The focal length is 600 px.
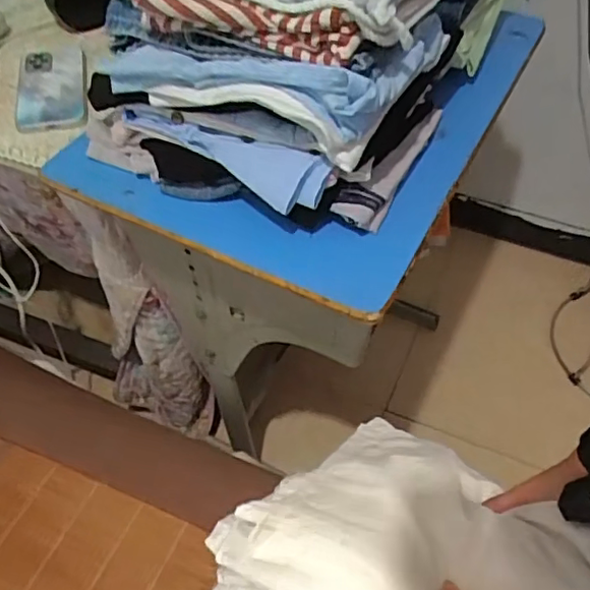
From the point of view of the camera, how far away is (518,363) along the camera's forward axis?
1473 mm

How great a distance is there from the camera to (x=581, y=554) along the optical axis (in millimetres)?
470

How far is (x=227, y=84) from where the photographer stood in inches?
20.68

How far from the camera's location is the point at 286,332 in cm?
73.5

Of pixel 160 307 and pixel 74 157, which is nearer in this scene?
pixel 74 157

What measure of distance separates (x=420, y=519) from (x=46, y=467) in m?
0.553

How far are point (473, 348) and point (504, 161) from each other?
18.77 inches

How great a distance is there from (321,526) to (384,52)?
1.263 ft

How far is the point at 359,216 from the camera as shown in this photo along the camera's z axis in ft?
1.860

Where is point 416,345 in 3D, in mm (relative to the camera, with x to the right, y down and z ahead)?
(308, 126, 1476)

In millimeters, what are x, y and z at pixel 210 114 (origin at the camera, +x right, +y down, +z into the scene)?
(-79, -172, 576)

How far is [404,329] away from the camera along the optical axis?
4.739 feet

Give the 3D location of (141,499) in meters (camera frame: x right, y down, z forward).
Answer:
(-0.190, 0.259, 0.784)

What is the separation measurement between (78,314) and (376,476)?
1225 mm

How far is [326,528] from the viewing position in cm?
45.4

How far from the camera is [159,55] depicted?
1.803 ft

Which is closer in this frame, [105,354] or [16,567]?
[16,567]

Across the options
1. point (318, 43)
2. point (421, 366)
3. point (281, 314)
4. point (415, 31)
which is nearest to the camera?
point (318, 43)

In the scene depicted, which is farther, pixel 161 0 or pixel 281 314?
pixel 281 314

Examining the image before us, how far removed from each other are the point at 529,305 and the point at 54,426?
3.880 ft

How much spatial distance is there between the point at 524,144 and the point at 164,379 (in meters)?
0.966

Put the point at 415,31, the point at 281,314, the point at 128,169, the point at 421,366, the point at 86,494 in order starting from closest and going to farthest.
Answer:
1. the point at 415,31
2. the point at 128,169
3. the point at 281,314
4. the point at 86,494
5. the point at 421,366

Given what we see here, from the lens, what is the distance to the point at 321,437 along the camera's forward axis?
127.1 centimetres
